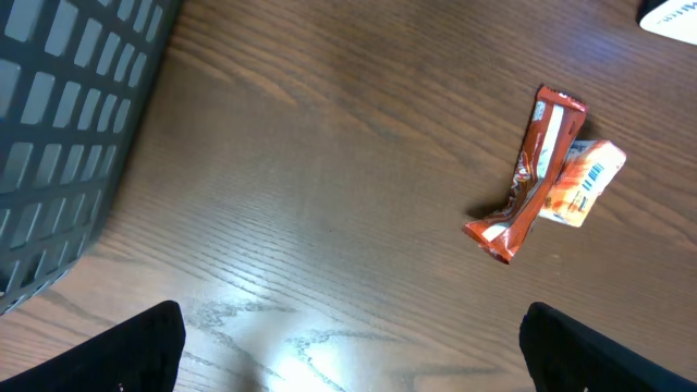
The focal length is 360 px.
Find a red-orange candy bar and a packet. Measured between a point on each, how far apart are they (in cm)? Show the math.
Red-orange candy bar: at (499, 232), depth: about 31.2 cm
Packet: at (594, 162), depth: about 29.6 cm
Difference in the image plane: about 9.5 cm
Depth difference = 31.2 - 29.6 = 1.6 cm
Straight-line distance = sqrt(difference in the image plane^2 + depth difference^2) = sqrt(9.5^2 + 1.6^2) = 9.6 cm
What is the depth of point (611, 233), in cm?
35.9
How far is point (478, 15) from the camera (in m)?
0.330
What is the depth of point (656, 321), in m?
0.371
